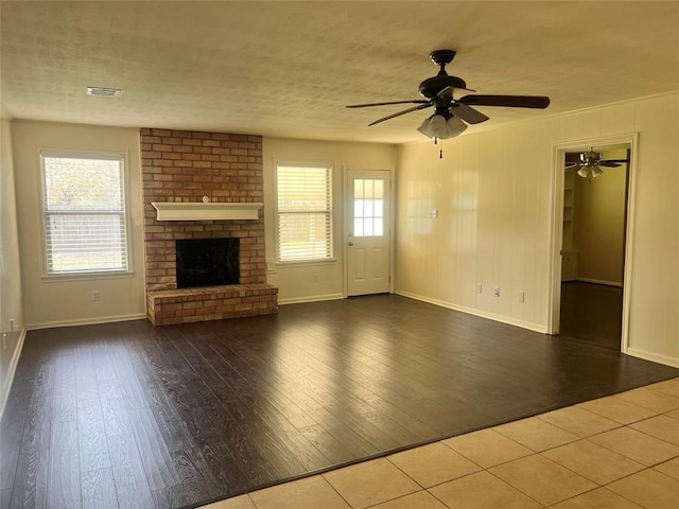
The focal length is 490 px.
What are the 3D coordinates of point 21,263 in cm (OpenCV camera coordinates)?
(-352, 10, 544)

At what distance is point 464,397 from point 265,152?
4.43 metres

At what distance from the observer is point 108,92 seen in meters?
3.99

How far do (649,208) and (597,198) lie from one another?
468 cm

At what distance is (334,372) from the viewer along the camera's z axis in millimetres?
4059

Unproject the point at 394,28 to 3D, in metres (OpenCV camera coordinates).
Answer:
(0.29, -1.21, 2.62)

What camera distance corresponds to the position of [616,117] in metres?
4.55

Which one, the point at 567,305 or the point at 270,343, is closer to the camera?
the point at 270,343

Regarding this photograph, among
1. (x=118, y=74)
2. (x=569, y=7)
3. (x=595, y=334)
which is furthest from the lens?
(x=595, y=334)

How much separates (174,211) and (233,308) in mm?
1382

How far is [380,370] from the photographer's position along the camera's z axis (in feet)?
13.5

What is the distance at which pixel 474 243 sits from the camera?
626cm

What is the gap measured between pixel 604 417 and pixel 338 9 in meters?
2.95

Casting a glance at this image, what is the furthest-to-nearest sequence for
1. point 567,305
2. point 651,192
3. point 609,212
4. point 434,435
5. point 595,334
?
point 609,212 > point 567,305 > point 595,334 > point 651,192 > point 434,435

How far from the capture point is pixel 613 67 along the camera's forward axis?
3381mm

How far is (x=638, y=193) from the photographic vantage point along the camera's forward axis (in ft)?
14.5

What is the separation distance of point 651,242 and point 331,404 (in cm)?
318

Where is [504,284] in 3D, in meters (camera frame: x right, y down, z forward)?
(1.96, 0.36, 5.84)

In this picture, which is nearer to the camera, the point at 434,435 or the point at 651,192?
the point at 434,435

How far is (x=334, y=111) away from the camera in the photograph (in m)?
4.85

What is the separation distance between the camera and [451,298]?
6.71 metres

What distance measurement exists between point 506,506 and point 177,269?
501 cm

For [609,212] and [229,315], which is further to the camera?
[609,212]
